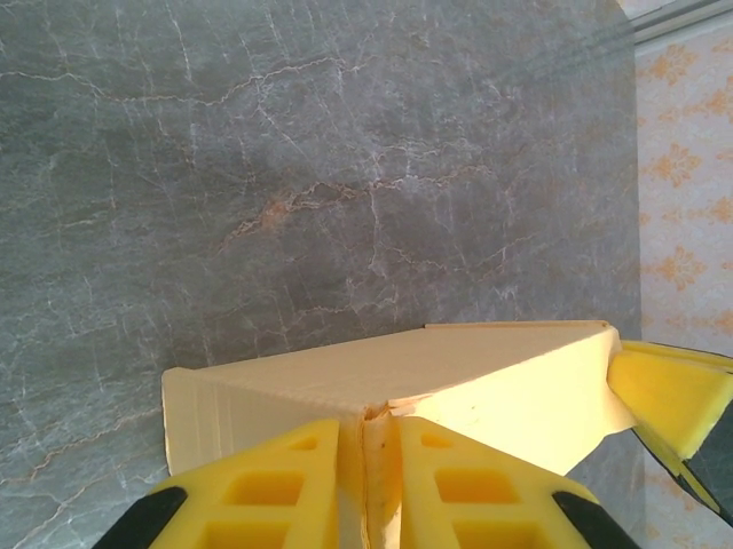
<question>Quick one: pixel x=175, y=132 nearer the lens than pixel x=580, y=176?
[A] Yes [B] No</question>
<answer>[A] Yes</answer>
<question>Identify whichever of pixel x=582, y=66 and pixel x=380, y=482 lies farther from the camera.
[A] pixel x=582, y=66 [B] pixel x=380, y=482</question>
<answer>[A] pixel x=582, y=66</answer>
<question>Pixel x=434, y=33 or pixel x=675, y=145, which one's closer?
[A] pixel x=675, y=145 [B] pixel x=434, y=33</question>
<answer>[B] pixel x=434, y=33</answer>
<question>Estimate the distance between the camera and pixel x=370, y=41.
[A] 47.1 cm [B] 23.9 cm</question>
<answer>[B] 23.9 cm</answer>
